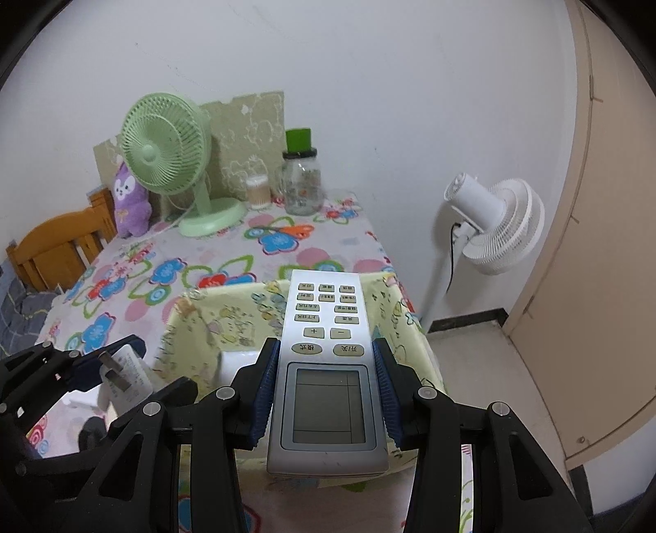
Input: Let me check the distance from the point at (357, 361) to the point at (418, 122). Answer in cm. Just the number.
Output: 66.9
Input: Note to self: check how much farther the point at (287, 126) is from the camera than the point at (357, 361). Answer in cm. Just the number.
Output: 42.3
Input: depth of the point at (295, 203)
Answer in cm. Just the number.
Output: 51.4
